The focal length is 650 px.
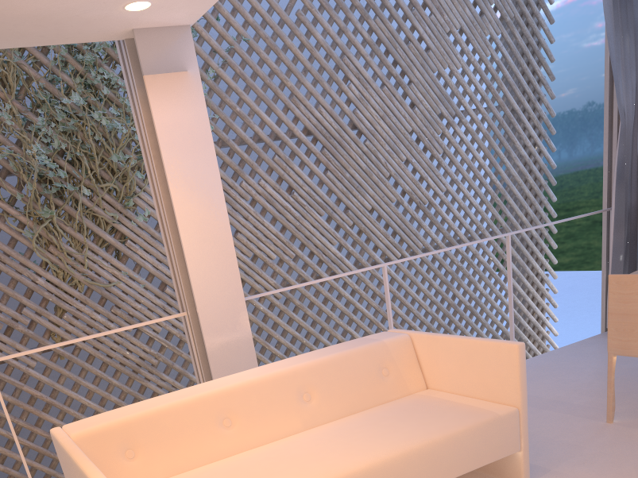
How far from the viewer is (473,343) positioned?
1.61m

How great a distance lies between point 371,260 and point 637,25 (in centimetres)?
199

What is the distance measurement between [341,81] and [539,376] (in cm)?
237

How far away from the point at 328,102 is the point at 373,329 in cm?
174

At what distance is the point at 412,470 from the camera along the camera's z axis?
134 cm

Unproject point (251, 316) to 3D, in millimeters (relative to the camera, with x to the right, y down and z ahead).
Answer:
(-378, 414, 3803)

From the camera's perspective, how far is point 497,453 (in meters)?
1.46

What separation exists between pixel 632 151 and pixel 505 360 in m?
1.59

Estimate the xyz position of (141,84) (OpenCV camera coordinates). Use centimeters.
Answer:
(-46, -37, 195)

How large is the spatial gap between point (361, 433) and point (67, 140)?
7.77 feet

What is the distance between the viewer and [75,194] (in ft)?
10.8

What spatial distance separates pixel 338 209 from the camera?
13.8 ft

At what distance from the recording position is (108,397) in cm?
327

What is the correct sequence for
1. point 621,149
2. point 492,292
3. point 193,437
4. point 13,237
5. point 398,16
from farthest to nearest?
point 492,292
point 398,16
point 13,237
point 621,149
point 193,437

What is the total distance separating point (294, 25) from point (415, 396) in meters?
2.82

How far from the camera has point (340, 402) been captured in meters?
1.65

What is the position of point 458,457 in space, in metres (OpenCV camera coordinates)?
(0.32, 0.46, 1.40)

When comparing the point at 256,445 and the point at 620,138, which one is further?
the point at 620,138

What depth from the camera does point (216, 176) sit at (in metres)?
1.95

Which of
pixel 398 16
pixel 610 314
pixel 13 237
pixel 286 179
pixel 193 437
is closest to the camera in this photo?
pixel 193 437

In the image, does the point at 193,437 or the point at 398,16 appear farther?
the point at 398,16

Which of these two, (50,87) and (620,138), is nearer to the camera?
(620,138)

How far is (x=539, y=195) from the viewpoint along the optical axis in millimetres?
5344
